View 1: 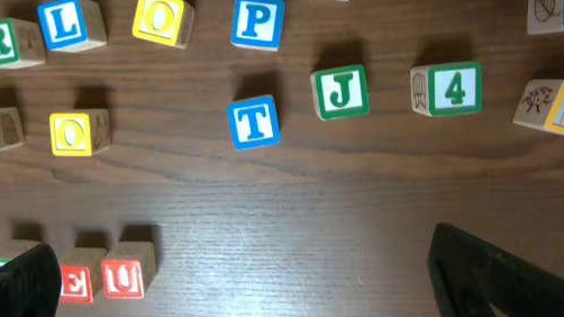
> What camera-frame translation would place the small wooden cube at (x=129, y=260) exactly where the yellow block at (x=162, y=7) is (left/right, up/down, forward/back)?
Right: 30 mm, then up: 171 mm, then back: 33 mm
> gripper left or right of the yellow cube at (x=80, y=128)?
Right
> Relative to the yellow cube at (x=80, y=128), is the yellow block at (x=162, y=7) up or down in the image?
Up
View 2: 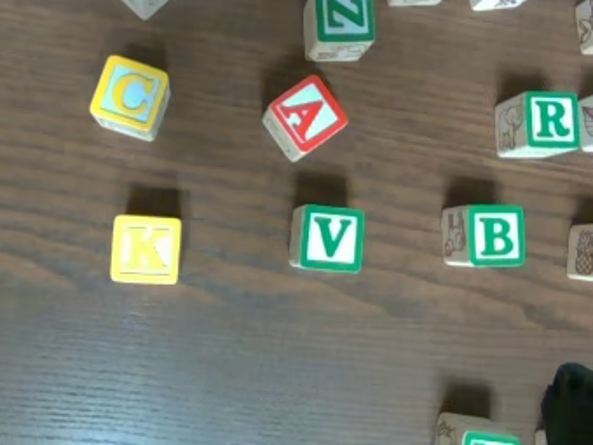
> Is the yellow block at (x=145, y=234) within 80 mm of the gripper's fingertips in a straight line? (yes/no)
No
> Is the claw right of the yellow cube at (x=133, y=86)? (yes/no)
Yes
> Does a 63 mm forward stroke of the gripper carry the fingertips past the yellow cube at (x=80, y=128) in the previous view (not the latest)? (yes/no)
No
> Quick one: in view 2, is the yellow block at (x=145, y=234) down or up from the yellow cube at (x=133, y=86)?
Down
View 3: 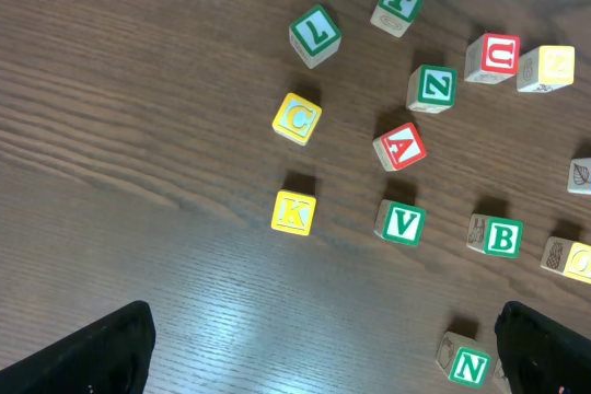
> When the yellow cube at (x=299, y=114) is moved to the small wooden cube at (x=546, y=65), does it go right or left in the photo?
Right
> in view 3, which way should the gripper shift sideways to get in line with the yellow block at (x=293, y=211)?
Left
